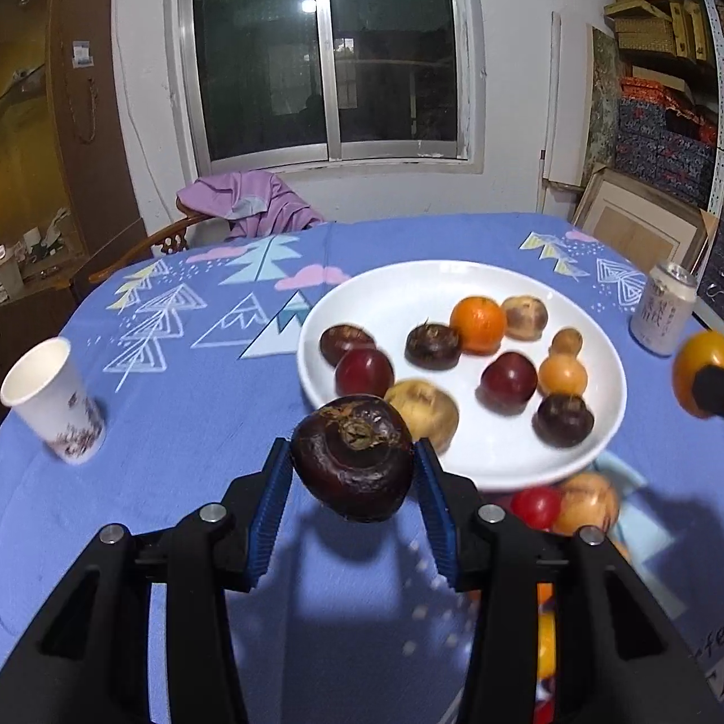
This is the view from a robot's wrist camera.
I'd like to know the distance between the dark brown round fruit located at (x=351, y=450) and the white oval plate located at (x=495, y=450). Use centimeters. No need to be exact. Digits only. 13
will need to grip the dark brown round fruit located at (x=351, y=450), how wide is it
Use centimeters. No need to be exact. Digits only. 4
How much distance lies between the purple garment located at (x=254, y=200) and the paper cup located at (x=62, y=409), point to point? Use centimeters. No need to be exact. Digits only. 88
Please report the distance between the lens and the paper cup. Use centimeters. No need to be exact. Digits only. 18
